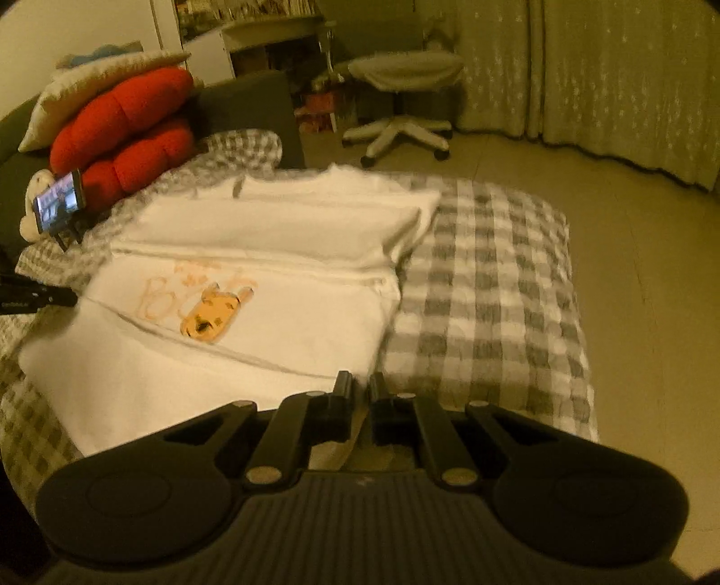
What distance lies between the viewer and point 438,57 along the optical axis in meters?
1.034

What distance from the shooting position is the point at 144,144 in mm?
501

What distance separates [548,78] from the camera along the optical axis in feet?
3.749

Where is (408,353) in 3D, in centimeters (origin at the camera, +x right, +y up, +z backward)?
(2.7, -3.2, -19.2)

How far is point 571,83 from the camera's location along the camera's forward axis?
111.1 cm

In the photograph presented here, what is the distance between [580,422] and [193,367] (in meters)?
0.240

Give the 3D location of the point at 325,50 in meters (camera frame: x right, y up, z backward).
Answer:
(-0.163, 1.128, -1.204)

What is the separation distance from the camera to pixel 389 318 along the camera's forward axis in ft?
0.667

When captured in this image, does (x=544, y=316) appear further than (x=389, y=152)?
No

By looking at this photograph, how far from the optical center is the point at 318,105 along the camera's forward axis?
167.3cm

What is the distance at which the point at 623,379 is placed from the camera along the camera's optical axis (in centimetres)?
55.8

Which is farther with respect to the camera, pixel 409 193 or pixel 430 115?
pixel 430 115

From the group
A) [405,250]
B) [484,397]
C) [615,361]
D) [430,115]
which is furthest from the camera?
[430,115]

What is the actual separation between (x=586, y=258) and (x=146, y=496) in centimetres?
106.7

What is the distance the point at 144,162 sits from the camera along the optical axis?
1.630 ft

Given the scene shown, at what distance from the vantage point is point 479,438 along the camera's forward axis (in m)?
0.072

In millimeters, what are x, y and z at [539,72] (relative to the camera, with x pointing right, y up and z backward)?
(844, 1075, -1145)

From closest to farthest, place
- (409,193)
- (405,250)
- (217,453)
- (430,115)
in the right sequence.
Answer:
(217,453) → (405,250) → (409,193) → (430,115)

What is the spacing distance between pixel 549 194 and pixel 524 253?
3.554ft

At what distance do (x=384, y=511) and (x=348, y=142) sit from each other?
171.8cm

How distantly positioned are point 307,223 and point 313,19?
1564mm

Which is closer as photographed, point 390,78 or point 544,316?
point 544,316

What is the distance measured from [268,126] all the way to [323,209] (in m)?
0.512
